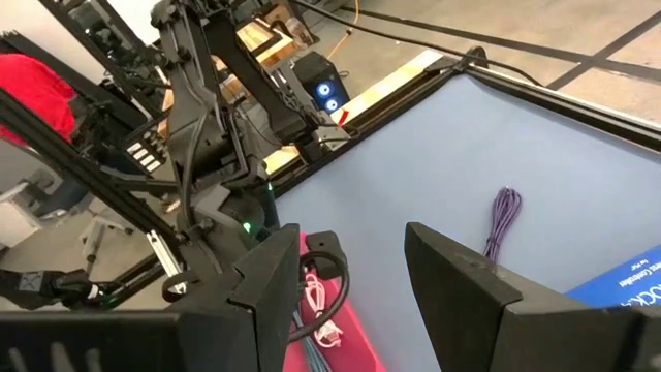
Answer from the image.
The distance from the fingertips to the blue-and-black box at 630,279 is 12.3 inches.
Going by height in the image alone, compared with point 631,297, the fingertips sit higher.
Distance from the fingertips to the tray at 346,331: 15.1 inches.
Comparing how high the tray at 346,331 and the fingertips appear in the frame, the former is lower.
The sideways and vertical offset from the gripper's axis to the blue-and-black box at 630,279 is 9.8 inches right and 4.8 inches down.
